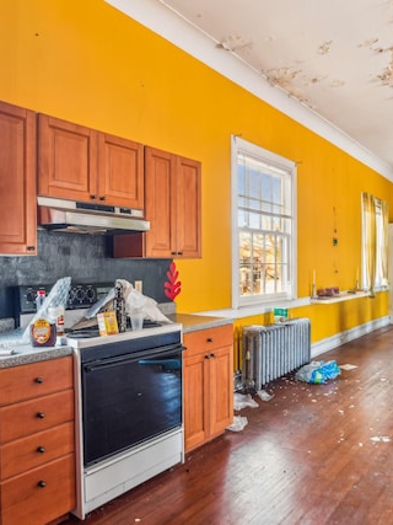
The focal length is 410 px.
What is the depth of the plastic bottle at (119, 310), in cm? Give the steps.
Edge pixels: (118, 282), (122, 332)
True span: about 30.1 cm
Span in the image = sqrt((122 - 118)^2 + (332 - 282)^2) = 50 px
Distance = focal length * true span / span in the image = 410 * 30.1 / 50 = 246.8 cm
